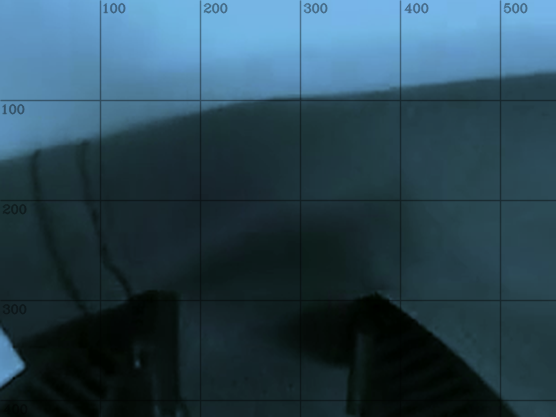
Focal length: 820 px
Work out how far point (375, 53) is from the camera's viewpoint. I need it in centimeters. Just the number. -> 13.9
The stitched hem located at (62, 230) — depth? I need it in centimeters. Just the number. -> 13.4
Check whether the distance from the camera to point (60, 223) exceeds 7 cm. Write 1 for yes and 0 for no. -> 1
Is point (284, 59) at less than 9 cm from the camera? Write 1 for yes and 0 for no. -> 0
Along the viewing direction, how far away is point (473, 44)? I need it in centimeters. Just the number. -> 14.1
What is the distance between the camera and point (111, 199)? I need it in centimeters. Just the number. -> 13.6
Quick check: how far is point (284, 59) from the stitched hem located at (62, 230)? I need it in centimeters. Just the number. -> 4.7
